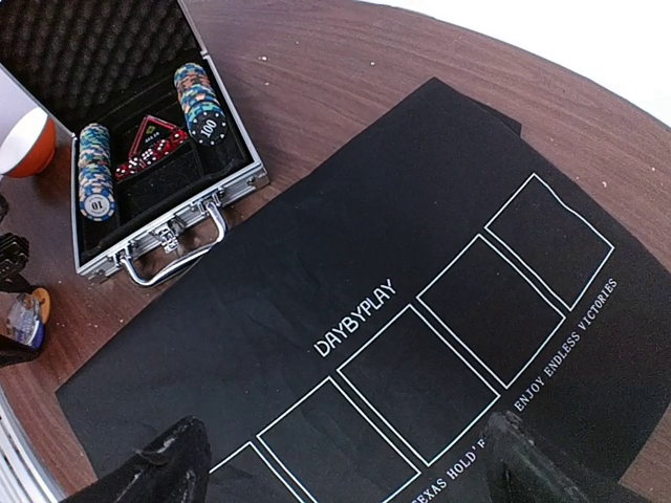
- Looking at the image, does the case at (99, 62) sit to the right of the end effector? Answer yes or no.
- No
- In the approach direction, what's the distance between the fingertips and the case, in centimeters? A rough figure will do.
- Roughly 30 centimetres
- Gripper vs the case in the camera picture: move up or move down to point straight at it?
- Up
